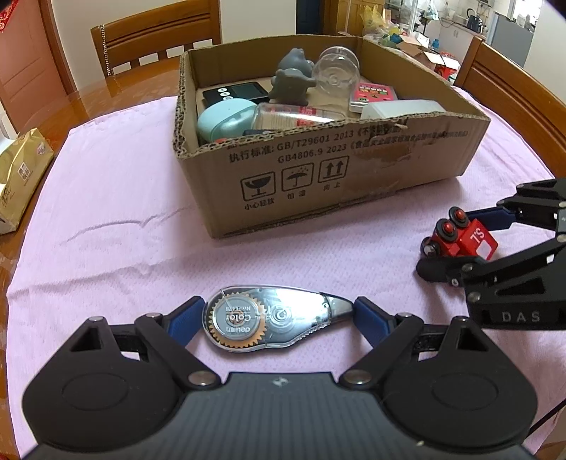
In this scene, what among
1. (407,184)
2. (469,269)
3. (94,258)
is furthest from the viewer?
(407,184)

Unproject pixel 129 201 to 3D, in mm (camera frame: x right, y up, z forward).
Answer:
(-132, 32, 203)

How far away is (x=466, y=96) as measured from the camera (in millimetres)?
356

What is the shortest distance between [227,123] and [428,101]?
0.189m

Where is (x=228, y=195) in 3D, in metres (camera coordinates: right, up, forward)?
(-0.030, 0.025, 0.149)

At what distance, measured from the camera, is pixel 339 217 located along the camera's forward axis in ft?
0.635

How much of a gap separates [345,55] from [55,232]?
37.9 cm

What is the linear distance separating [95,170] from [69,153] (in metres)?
0.090

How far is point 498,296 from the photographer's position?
0.086 m

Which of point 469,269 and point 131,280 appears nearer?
point 469,269

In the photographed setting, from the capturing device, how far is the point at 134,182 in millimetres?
215

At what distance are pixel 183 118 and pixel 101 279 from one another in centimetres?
12.8

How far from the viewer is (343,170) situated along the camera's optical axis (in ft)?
0.535

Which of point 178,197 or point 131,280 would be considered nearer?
point 131,280

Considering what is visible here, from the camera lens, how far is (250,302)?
142 mm

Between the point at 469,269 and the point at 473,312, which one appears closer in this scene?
the point at 473,312

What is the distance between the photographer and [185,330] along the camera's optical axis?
4.65 inches

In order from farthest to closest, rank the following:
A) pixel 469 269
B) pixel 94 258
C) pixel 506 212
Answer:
pixel 94 258 > pixel 506 212 > pixel 469 269

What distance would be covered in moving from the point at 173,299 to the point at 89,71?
2257 millimetres

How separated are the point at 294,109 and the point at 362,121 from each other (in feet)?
0.207

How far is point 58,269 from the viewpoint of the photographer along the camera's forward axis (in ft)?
0.535

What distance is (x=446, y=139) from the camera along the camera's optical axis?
16.4 cm

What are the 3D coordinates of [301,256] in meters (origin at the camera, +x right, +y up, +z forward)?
(0.014, -0.012, 0.176)
